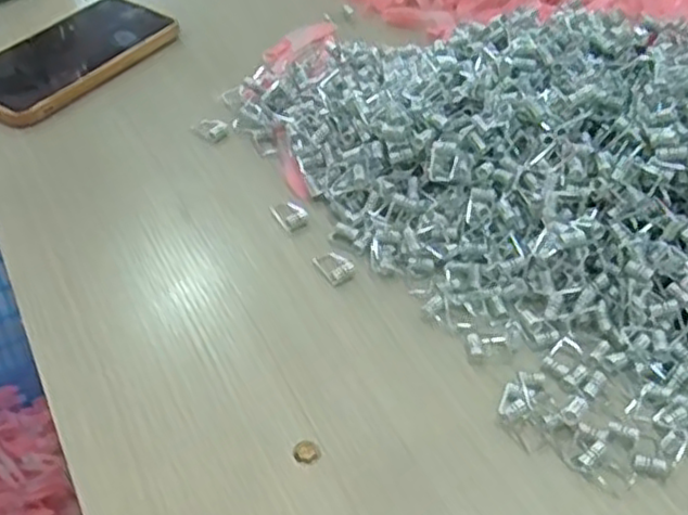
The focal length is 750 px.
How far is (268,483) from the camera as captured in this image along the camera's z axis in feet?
1.051

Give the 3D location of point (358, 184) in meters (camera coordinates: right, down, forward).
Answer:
(0.008, -0.042, 0.438)

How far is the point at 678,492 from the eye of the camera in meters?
0.330

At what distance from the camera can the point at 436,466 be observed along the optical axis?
0.334 m

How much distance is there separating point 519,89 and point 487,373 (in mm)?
172

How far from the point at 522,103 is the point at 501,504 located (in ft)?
0.741

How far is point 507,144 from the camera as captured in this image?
1.404 ft

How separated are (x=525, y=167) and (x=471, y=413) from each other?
0.146 metres

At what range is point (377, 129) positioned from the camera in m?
0.440

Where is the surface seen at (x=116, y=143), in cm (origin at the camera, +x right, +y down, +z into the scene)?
(-14.7, -7.3, 48.4)

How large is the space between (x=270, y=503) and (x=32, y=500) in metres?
0.690

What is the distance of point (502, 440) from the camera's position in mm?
344

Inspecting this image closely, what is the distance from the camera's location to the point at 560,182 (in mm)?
409

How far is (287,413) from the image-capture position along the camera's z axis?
13.66 inches

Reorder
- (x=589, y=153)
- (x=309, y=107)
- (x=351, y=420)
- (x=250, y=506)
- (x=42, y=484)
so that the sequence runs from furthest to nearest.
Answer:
1. (x=42, y=484)
2. (x=309, y=107)
3. (x=589, y=153)
4. (x=351, y=420)
5. (x=250, y=506)

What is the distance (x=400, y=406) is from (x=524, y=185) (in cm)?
14.5

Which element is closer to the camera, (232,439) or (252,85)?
(232,439)

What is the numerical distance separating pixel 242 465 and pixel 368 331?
0.320 ft

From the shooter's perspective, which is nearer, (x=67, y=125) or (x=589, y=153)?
(x=589, y=153)

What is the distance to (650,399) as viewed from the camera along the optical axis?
36.3 centimetres

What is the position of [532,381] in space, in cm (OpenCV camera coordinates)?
(9.0, 5.9, 36.2)

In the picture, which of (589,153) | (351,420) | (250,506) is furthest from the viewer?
(589,153)

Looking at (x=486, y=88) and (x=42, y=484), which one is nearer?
(x=486, y=88)
